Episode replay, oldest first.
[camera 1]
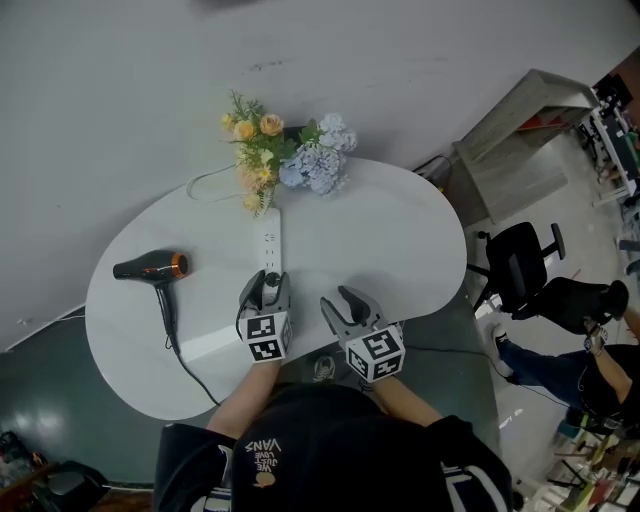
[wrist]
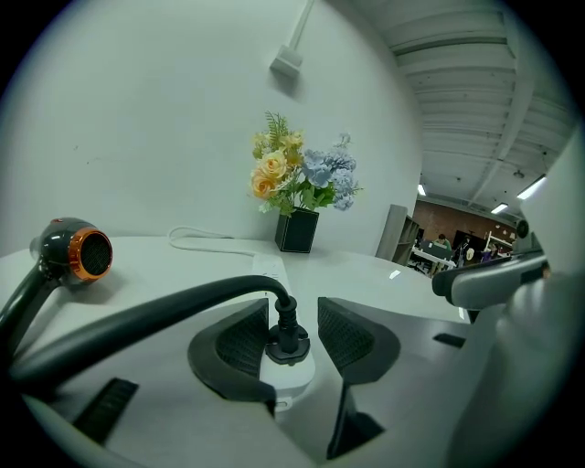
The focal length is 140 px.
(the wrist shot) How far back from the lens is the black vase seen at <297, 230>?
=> 368 mm
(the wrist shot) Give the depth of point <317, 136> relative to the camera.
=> 439 mm
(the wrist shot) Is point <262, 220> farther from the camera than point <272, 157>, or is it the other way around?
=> point <262, 220>
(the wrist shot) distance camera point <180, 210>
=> 302 mm
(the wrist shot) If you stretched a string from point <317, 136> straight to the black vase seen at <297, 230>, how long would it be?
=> 363 mm
